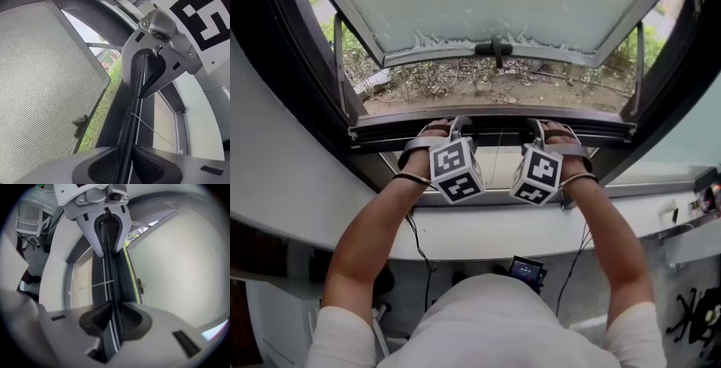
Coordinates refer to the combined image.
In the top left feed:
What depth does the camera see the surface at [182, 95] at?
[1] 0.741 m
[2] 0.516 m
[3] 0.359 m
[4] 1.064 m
[1] 0.741 m
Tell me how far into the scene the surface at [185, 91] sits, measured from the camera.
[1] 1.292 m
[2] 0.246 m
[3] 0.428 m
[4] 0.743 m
[4] 0.743 m
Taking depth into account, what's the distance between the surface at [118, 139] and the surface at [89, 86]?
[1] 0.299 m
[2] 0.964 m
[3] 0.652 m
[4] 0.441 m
[4] 0.441 m
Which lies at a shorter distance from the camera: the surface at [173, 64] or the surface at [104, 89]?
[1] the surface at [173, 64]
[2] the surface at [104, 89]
[1] the surface at [173, 64]
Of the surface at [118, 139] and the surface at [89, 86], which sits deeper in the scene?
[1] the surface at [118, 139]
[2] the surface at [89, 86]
[2] the surface at [89, 86]
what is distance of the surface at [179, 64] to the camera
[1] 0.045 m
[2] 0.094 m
[2] 0.094 m
